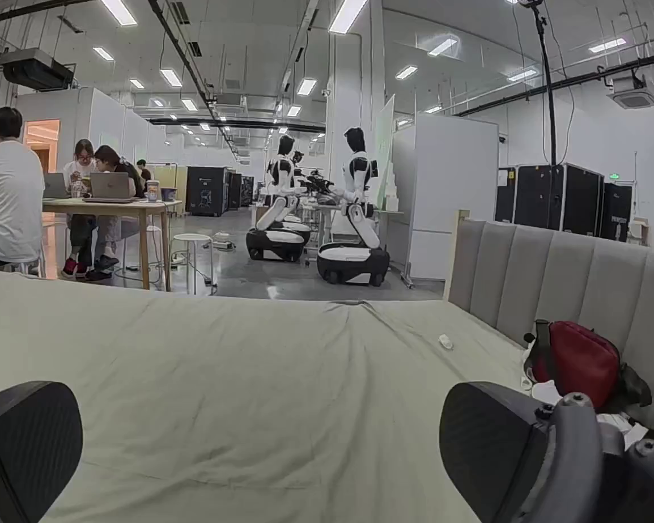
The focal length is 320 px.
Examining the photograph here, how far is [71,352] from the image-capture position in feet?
1.876

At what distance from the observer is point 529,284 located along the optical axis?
0.876 m

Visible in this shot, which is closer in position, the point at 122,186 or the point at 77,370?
the point at 77,370

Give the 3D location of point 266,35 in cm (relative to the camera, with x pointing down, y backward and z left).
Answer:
(-531.1, -624.5, 123.3)

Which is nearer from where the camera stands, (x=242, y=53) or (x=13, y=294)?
(x=13, y=294)

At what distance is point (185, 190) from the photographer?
284.66 inches

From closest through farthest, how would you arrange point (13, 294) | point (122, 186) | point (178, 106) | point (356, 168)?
point (13, 294) → point (122, 186) → point (356, 168) → point (178, 106)

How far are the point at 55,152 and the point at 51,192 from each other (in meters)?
5.527

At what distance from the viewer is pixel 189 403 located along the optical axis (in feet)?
1.739

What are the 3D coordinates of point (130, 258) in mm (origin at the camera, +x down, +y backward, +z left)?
(2, -2741, 1904)

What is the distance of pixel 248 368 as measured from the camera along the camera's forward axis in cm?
69.4

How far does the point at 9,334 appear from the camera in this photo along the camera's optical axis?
53.5cm

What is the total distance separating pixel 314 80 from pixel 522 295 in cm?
690.4

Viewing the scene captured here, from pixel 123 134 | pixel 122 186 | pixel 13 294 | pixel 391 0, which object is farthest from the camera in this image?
pixel 123 134

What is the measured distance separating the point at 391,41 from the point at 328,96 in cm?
210.3

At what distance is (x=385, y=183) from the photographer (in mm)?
3639

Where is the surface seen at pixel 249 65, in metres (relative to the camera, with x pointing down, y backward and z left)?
(-5.103, -7.174, 1.854)

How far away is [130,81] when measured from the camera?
20.883ft

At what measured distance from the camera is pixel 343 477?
422 mm

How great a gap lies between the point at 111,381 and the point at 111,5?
482.7cm

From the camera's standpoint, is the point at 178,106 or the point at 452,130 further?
the point at 178,106

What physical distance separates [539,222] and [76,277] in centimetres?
513.8

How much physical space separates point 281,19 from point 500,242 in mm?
7135
